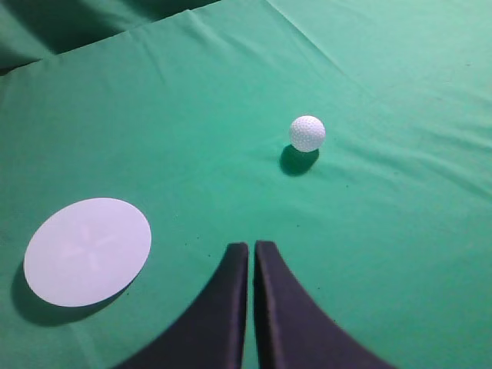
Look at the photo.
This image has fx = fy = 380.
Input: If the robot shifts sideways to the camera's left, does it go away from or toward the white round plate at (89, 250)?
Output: toward
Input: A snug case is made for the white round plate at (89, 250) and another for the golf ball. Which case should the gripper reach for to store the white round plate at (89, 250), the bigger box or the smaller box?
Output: the bigger box
